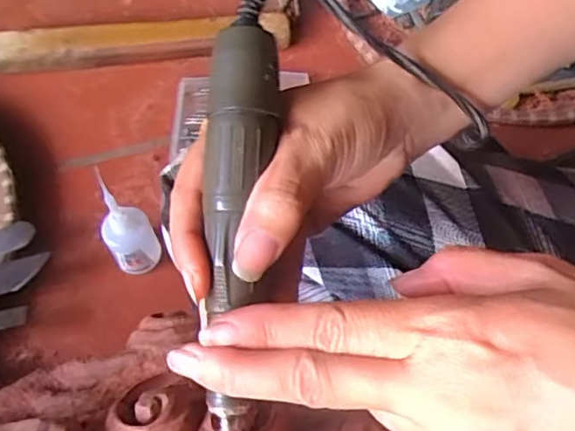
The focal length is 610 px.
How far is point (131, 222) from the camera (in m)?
0.44
